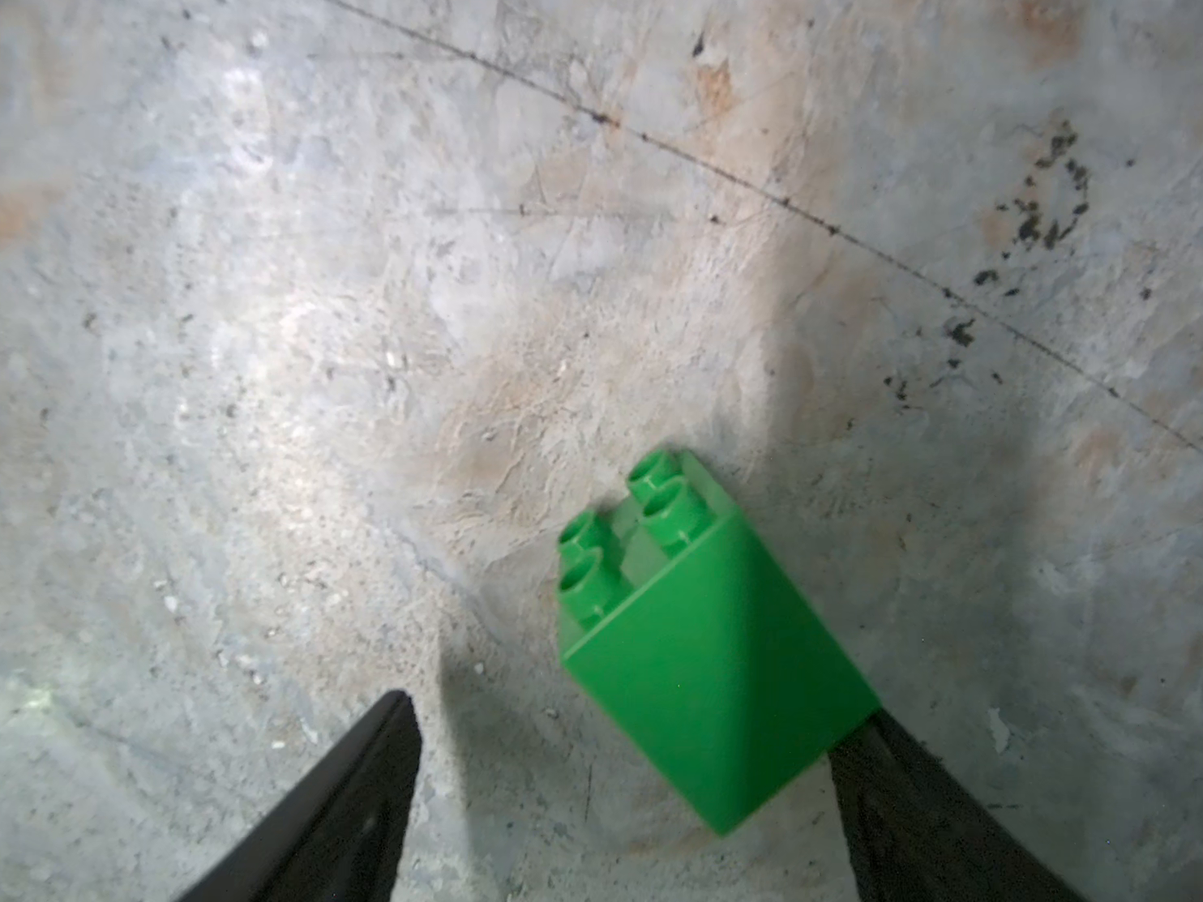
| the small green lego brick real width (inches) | 1.3 |
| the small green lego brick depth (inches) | 3.1 |
